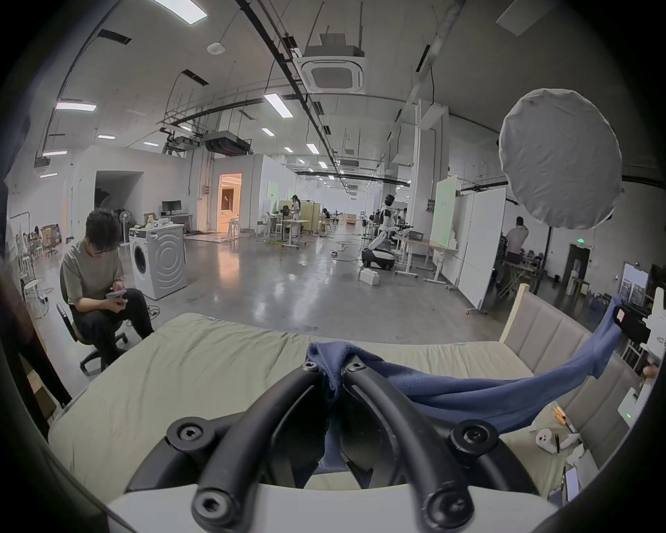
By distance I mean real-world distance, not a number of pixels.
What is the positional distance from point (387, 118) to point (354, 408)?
7.396 metres

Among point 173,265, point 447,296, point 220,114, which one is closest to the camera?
point 173,265

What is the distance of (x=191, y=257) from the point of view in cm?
352.4

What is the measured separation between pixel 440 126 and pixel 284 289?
643.0cm

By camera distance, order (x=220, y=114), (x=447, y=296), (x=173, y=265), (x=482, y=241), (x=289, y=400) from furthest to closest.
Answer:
1. (x=220, y=114)
2. (x=447, y=296)
3. (x=482, y=241)
4. (x=173, y=265)
5. (x=289, y=400)

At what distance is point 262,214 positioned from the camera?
644.6cm

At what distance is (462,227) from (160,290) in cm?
476.2

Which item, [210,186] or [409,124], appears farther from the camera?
[210,186]

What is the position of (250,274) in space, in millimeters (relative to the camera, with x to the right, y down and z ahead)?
(-1321, 115, 3003)

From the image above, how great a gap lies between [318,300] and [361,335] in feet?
2.702

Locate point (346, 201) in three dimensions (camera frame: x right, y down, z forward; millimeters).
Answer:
(479, -2348, 6764)

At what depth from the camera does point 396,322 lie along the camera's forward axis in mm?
2076

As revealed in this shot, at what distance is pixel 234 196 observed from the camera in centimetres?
628.1

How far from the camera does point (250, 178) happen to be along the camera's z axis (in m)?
6.023

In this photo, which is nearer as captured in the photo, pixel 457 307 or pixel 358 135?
pixel 457 307

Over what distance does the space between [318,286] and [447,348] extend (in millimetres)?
2167

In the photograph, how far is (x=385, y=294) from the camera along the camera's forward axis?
2.832m

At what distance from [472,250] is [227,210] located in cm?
742.1

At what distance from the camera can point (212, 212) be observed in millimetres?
6219

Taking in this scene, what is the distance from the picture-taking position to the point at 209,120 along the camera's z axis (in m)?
4.625

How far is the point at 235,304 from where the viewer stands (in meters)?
2.087

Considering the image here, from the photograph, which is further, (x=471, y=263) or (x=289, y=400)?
(x=471, y=263)

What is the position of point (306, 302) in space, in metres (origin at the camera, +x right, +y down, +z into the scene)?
(-0.319, 0.426, 2.350)
